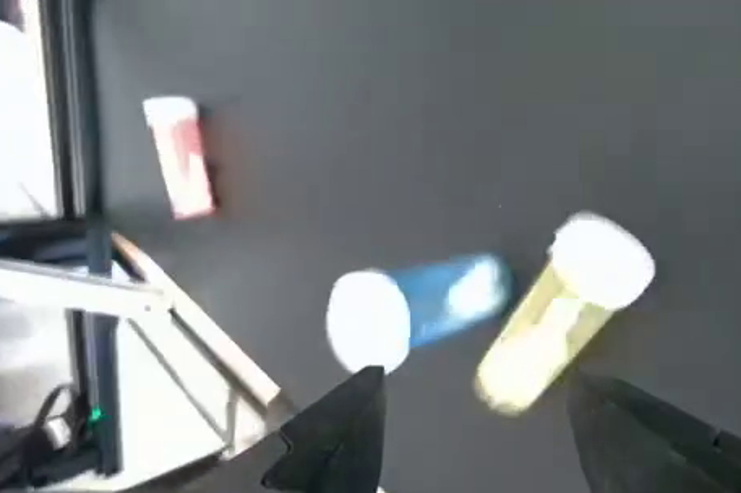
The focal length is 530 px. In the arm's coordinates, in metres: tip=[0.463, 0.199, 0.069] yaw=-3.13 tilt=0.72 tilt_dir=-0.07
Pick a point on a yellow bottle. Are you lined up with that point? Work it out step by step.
Yellow bottle: at (597, 273)
Where the gripper would land if it went straight down: (589, 317)
Offset right in the picture ≈ 0.000 m
Offset up in the picture ≈ 0.012 m
Picture right, in the arm's axes = (cos(yaw), sin(yaw)) = (cos(-3.13), sin(-3.13)) = (-1.000, -0.012)
Picture up, in the arm's axes = (-sin(yaw), cos(yaw)) = (0.012, -1.000)
Move = offset right · picture right + offset up · picture up = 0.000 · (-1.000, -0.012) + 0.012 · (0.012, -1.000) = (0.000, -0.012) m
Goal = tip + move = (0.463, 0.199) + (0.000, -0.012) = (0.463, 0.187) m
Distance to move = √(0.000² + (-0.012)²) = 0.012 m
Lined up (within 0.02 m)? 0.012 < 0.02, so yes
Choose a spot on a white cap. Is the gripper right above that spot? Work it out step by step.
White cap: at (367, 310)
Where the gripper would land if it went straight down: (589, 317)
Offset right in the picture ≈ -0.050 m
Offset up in the picture ≈ 0.001 m
Picture right, in the arm's axes = (cos(yaw), sin(yaw)) = (cos(-3.13), sin(-3.13)) = (-1.000, -0.012)
Picture up, in the arm's axes = (-sin(yaw), cos(yaw)) = (0.012, -1.000)
Move = offset right · picture right + offset up · picture up = -0.050 · (-1.000, -0.012) + 0.001 · (0.012, -1.000) = (0.050, 0.000) m
Goal = tip + move = (0.463, 0.199) + (0.050, 0.000) = (0.513, 0.199) m
Distance to move = √(0.050² + 0.000²) = 0.050 m
Lined up (within 0.02 m)? 0.050 ≥ 0.02, so no
